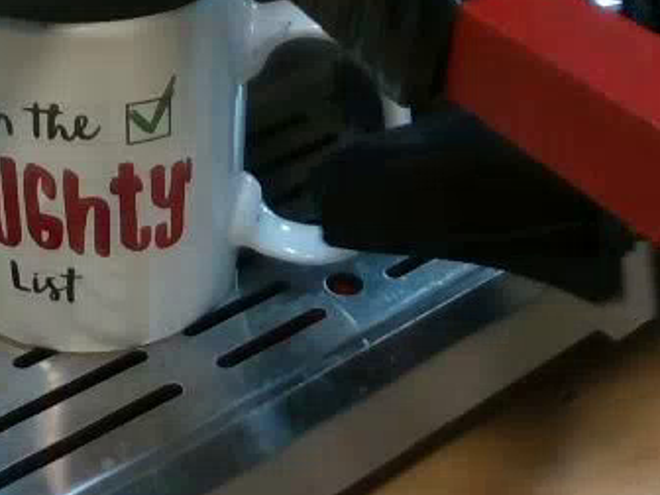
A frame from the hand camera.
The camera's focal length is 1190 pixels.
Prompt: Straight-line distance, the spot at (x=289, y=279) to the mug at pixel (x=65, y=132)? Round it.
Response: 0.09 m

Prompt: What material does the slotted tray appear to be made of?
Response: Shiny metal, possibly stainless steel

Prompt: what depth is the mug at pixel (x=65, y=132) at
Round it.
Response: 0.27 m

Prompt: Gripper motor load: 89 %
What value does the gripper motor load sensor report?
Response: The gripper motor load sensor reports 89 %.

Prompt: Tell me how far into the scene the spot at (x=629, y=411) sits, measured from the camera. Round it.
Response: 0.39 m

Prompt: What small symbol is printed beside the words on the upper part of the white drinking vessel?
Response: A square box containing a green check mark is printed there.

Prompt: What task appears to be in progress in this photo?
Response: Grasping or placing a mug by its handle

